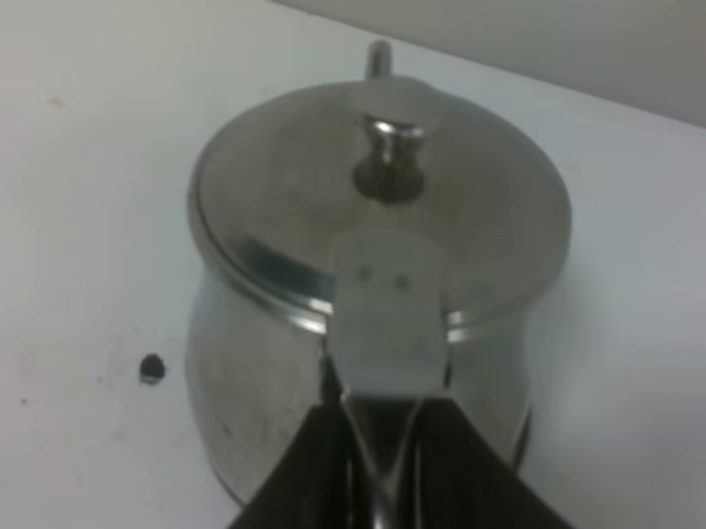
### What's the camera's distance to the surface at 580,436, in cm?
Approximately 20.3 cm.

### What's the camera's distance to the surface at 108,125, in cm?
Approximately 27.6 cm.

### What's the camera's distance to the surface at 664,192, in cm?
Approximately 27.0 cm.

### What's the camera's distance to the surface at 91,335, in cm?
Approximately 21.6 cm.

